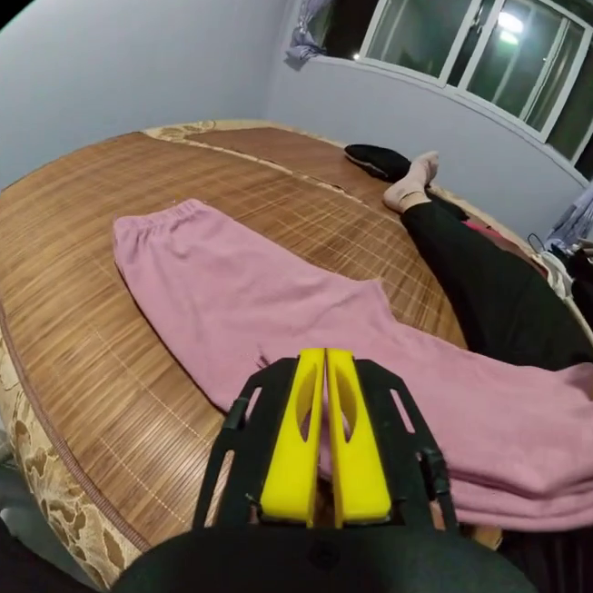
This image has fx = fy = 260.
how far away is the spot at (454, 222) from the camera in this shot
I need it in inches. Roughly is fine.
I'd estimate 22 in.
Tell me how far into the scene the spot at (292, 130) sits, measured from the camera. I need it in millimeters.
Roughly 1476 mm.
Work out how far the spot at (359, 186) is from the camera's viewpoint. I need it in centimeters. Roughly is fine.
Estimated at 84 cm.
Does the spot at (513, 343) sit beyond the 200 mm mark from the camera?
yep
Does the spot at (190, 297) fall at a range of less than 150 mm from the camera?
nope
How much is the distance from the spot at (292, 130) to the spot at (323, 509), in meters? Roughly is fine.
Estimated: 1.80 m.
